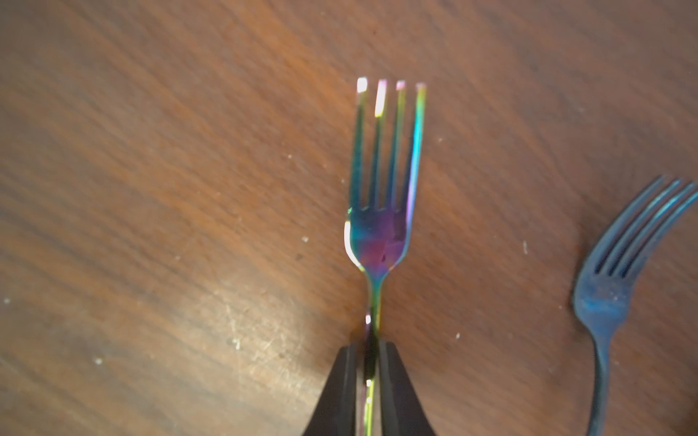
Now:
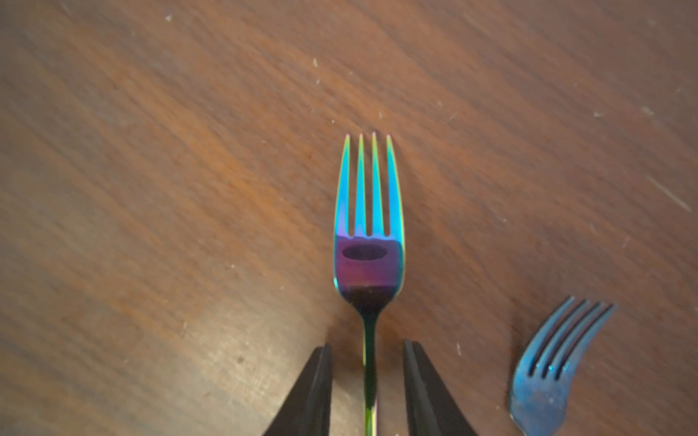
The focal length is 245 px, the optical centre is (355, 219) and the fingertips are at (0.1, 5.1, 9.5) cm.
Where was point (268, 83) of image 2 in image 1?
out of view
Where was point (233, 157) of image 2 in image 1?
[289, 31]
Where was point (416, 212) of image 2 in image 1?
[488, 99]
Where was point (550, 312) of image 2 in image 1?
[621, 209]
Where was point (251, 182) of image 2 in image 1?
[309, 61]
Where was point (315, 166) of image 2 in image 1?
[381, 43]
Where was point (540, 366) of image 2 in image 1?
[607, 264]
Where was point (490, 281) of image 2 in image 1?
[562, 177]
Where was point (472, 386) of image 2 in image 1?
[536, 285]
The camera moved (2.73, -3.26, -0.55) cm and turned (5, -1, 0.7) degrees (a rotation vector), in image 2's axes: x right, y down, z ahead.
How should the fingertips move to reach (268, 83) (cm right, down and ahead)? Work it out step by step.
Same point in image 1: out of view, so can't triangulate
Depth by eye ≈ 10.4 cm
Right of the camera ≈ -3.7 cm
Down from the camera ≈ -5.4 cm
From the fingertips = (right, down, depth) - fingertips = (-3.7, -5.4, 10.4) - (0.1, 5.1, 9.5) = (-3.8, -10.5, 0.9) cm
Between the fingers? no
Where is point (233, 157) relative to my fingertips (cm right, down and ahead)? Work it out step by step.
Same point in image 1: (289, 31)
Lens distortion: small
With the camera's turn undone = (289, 31) rotated by (-5, 1, -0.7) degrees = (295, 64)
Disparity in y = 64 - 157 = -93 px
Pixels from centre = 64 - 219 = -155 px
Depth = (focal length × move down - pixels from centre × move ahead) / disparity = (245 × (-3.26) - (-155) × (-0.55)) / (-93) = (-798.7 - 85.25) / (-93) = -883.95 / (-93) = 9.5 cm
Right of the camera ≈ -4.7 cm
Down from the camera ≈ -2.2 cm
From the fingertips = (right, down, depth) - fingertips = (-4.7, -2.2, 9.5) - (0.1, 5.1, 9.5) = (-4.8, -7.3, 0.0) cm
Between the fingers? no
